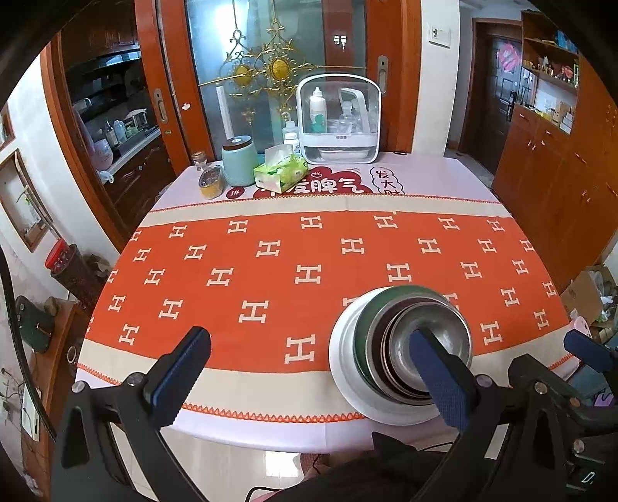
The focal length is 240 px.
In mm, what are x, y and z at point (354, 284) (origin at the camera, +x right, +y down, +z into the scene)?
(85, 40, 422)

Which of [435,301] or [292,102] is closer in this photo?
[435,301]

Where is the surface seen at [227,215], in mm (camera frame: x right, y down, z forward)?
(-206, -120, 584)

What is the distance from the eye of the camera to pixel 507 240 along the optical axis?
18.50 inches

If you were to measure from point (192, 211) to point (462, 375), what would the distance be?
2.271 ft

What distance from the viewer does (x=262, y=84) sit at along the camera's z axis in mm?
659

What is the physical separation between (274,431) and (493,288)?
0.485 meters

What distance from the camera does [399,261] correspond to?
45.1 centimetres

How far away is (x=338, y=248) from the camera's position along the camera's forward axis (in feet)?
1.586

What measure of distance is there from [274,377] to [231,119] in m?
0.785

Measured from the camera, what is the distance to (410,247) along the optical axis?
47.3 cm

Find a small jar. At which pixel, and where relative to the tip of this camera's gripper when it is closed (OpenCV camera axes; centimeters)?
(199, 160), offset (-40.8, -42.0, 64.8)

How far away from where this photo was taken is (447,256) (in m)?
0.450

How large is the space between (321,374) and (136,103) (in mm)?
2634

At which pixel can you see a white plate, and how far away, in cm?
[348,386], 28.7 cm

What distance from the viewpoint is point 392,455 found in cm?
15.1

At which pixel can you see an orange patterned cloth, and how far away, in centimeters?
(270, 270), 45.3 centimeters

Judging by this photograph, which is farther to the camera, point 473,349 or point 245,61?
point 245,61

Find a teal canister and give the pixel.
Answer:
(240, 160)

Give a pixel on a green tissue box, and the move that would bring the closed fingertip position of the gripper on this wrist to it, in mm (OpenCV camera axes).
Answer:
[280,174], offset (-71, -266, 468)

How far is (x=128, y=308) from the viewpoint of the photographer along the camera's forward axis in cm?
40.3

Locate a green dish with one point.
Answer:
(363, 332)

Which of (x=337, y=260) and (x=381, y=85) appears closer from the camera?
(x=337, y=260)
